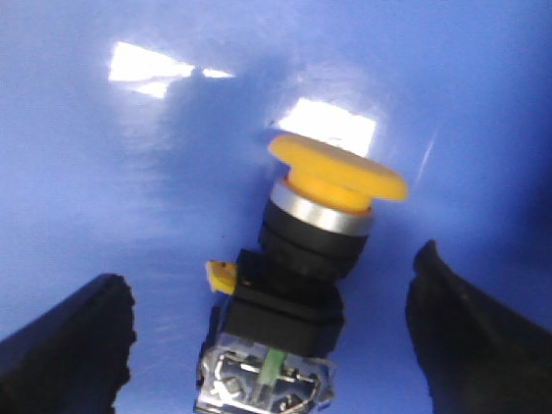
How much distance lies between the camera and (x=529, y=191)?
157 millimetres

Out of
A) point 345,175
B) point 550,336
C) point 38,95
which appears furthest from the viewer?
point 38,95

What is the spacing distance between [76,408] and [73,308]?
0.018 meters

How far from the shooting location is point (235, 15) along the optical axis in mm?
144

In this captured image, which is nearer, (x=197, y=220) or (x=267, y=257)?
(x=267, y=257)

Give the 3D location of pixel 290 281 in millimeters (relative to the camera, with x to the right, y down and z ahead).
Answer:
(4, 20, 131)

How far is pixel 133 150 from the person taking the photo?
150 millimetres

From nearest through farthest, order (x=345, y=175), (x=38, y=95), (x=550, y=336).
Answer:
(x=550, y=336)
(x=345, y=175)
(x=38, y=95)

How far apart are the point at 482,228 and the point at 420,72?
55 millimetres

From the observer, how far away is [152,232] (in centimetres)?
15.4

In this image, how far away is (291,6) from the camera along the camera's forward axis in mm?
145

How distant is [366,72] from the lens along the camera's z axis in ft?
0.489

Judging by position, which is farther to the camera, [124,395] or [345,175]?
[124,395]

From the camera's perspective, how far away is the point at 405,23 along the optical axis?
147mm

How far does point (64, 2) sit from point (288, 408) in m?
0.134

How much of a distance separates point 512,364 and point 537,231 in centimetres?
9.9

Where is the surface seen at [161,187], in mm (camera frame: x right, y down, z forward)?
(-36, -6, 152)

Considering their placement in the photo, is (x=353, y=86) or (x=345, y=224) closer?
(x=345, y=224)

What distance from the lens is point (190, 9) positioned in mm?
143

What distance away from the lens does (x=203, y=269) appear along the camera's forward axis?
0.517 ft

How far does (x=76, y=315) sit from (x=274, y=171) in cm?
8.0

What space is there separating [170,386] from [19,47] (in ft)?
0.383

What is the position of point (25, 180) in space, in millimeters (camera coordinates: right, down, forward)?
(-77, -8, 148)
